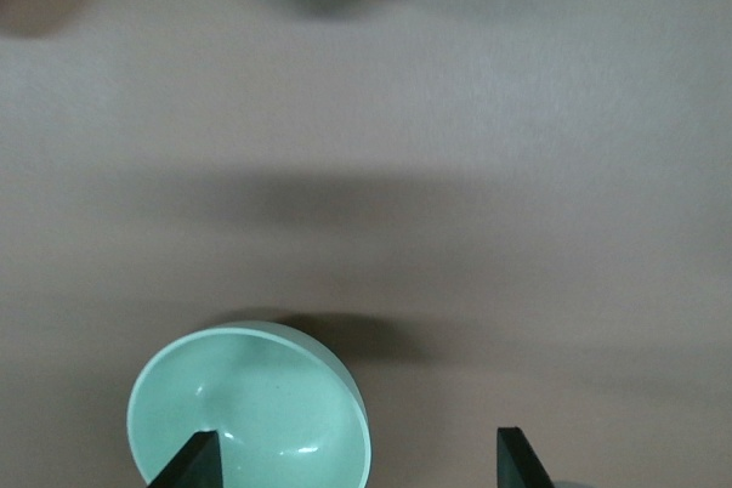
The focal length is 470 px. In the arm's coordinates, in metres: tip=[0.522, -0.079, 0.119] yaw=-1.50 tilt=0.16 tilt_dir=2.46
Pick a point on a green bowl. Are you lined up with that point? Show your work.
Green bowl: at (257, 382)
Spot straight below the gripper: (393, 315)
Gap right in the image: about -0.086 m
Gap up in the image: about -0.046 m
Image right, in the arm's axes = (cos(yaw), sin(yaw)) = (cos(-1.50), sin(-1.50)) = (0.071, -0.997)
Image up, in the arm's axes = (-sin(yaw), cos(yaw)) = (0.997, 0.071)
Move = gap right * image right + gap up * image up = -0.086 * (0.071, -0.997) + (-0.046) * (0.997, 0.071) = (-0.052, 0.082) m
Goal = tip + move = (0.522, -0.079) + (-0.052, 0.082) = (0.470, 0.003) m
Length of the move = sqrt((-0.052)^2 + 0.082^2) = 0.097 m
Lined up (within 0.02 m)? 0.097 >= 0.02, so no
